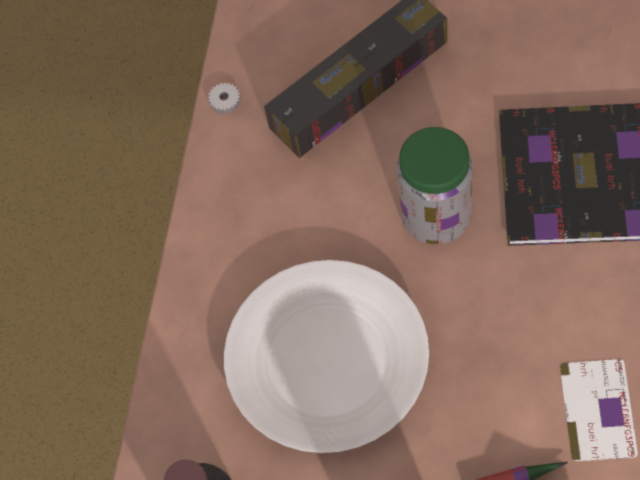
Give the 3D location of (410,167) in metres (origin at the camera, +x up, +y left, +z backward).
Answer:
(0.060, -0.075, -1.157)

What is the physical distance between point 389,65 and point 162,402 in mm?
372

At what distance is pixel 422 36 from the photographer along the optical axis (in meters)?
1.294

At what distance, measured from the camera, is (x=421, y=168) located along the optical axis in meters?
1.156

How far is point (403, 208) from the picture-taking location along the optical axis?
121.5 centimetres

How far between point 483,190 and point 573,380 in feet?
0.646

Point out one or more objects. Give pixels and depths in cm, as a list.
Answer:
- plate (326, 356): 120.4 cm
- gear (222, 93): 132.8 cm

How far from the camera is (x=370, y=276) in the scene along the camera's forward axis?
47.85 inches

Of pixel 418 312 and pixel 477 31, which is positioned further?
pixel 477 31

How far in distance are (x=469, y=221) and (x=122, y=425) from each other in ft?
2.970

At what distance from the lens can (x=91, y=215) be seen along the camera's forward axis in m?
2.150

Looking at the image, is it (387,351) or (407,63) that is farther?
(407,63)

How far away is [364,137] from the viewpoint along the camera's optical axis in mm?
1301

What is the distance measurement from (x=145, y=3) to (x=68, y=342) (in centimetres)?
60.8

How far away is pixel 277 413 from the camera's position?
1.178 metres

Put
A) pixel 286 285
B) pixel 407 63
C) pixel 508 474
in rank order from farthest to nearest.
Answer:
pixel 407 63 → pixel 286 285 → pixel 508 474

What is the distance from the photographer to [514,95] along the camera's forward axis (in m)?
1.306

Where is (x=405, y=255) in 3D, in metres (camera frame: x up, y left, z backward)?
(-0.014, -0.076, -1.244)
